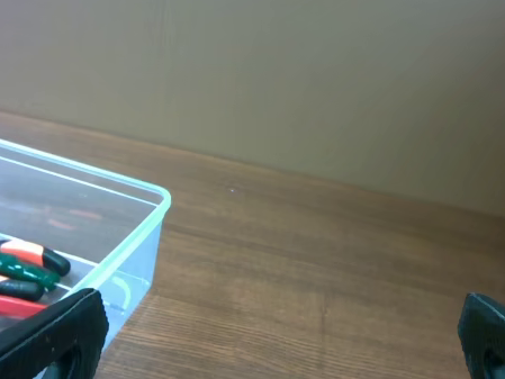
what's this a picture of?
a clear plastic bin with a few red, green and black items in it, sitting on a wooden surface and seen from between dark gripper fingers.
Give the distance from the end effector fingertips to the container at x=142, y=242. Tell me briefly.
The gap from the gripper tips to the container at x=142, y=242 is around 19.5 cm.
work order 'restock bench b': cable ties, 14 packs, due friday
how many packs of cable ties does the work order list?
14 packs
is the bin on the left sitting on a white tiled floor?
no, it's on a brown wooden surface
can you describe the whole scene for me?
a see-through plastic bin sits at the left on a brown wood-grain surface, with some red, black and green objects inside. the rest of the surface is mostly empty, with a plain greyish-beige wall behind it. dark gripper tips poke in at the lower left and right edges.
